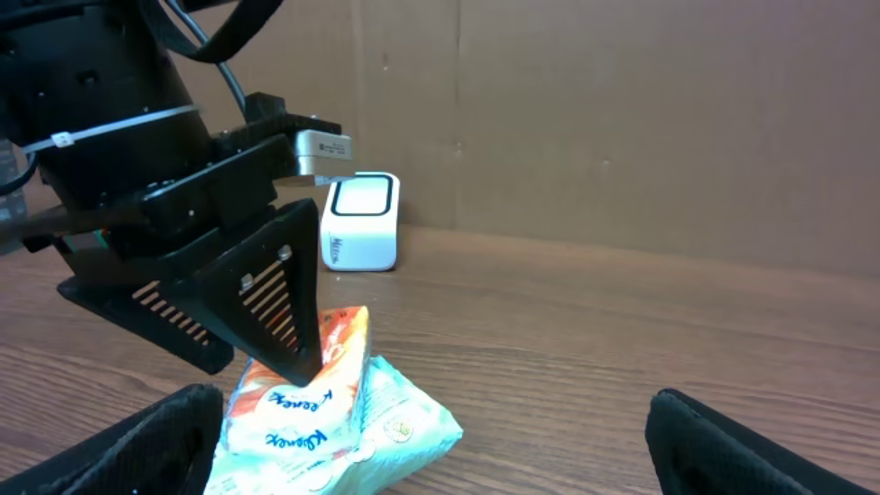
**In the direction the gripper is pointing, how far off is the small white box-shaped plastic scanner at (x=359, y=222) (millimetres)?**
413 millimetres

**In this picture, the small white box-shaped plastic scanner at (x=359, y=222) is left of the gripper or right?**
left

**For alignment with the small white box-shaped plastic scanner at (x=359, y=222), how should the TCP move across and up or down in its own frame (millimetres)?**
left 92 millimetres and down 120 millimetres

